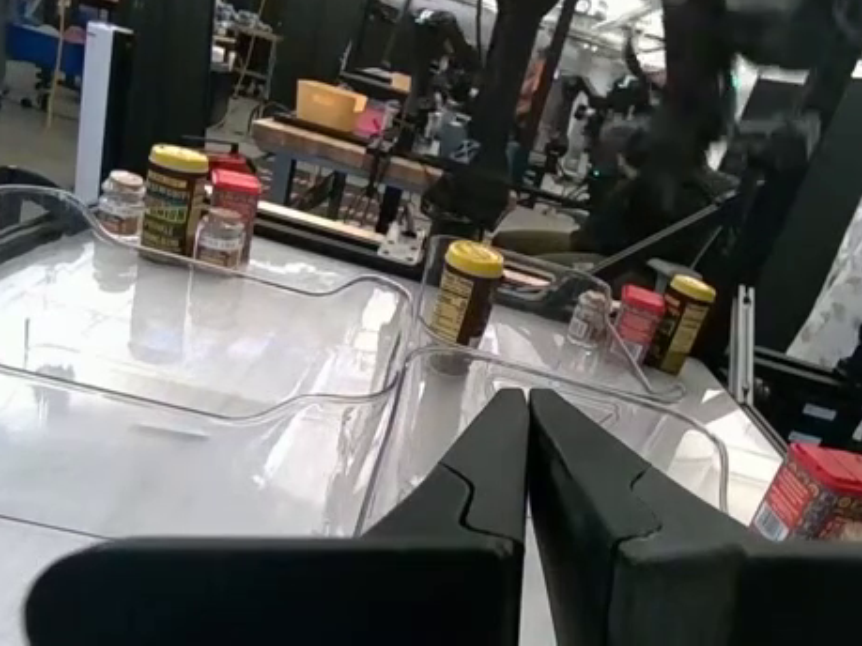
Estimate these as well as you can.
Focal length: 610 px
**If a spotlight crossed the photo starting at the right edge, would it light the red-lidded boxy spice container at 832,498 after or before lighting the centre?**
Before

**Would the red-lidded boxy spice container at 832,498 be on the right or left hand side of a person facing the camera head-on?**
Left

